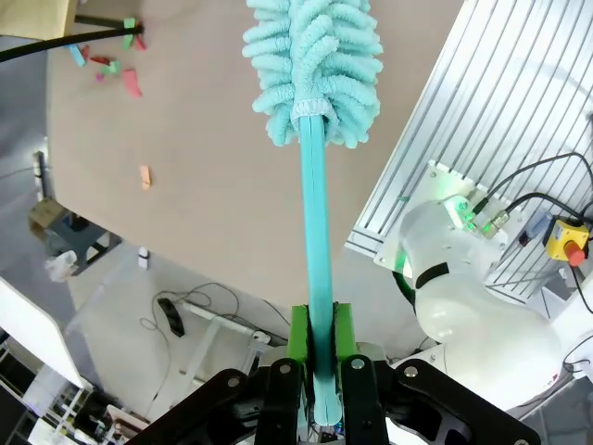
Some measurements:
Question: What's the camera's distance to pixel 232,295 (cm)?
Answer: 193.0

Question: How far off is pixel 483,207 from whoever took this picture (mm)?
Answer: 535

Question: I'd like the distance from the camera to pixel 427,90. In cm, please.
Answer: 49.9

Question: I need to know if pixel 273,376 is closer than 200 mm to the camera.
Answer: yes

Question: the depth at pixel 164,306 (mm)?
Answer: 2116

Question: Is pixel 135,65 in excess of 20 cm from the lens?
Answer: yes

